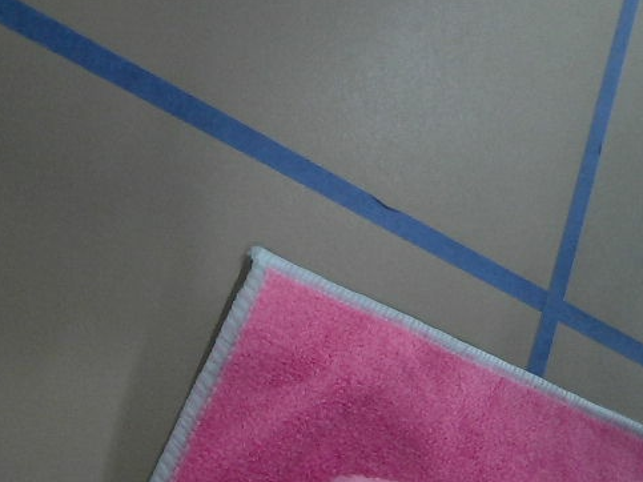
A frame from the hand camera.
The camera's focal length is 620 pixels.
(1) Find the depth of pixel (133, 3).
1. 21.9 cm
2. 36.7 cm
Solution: 1. 21.9 cm
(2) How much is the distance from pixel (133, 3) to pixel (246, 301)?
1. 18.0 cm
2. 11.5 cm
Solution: 2. 11.5 cm
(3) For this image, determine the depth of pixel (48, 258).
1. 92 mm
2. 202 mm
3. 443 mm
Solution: 2. 202 mm
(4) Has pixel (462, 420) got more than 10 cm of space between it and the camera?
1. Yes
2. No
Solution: 1. Yes
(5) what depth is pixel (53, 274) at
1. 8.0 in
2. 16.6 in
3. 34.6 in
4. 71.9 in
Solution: 1. 8.0 in
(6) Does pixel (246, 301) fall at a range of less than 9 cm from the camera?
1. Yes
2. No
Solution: 2. No
